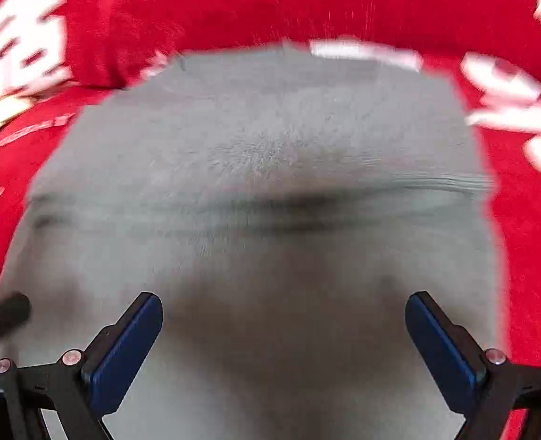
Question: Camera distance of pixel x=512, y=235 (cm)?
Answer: It's roughly 13.3 cm from the lens.

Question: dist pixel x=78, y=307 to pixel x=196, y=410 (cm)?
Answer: They're about 9.8 cm apart.

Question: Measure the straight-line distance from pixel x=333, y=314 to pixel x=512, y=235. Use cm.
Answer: 12.3 cm

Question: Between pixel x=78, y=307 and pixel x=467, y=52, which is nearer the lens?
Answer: Closer: pixel x=78, y=307

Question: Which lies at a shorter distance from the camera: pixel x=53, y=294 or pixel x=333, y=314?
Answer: Looks like pixel x=333, y=314.

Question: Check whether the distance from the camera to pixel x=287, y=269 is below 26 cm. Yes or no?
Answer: yes

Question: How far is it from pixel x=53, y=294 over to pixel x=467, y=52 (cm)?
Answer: Close to 44.2 cm.

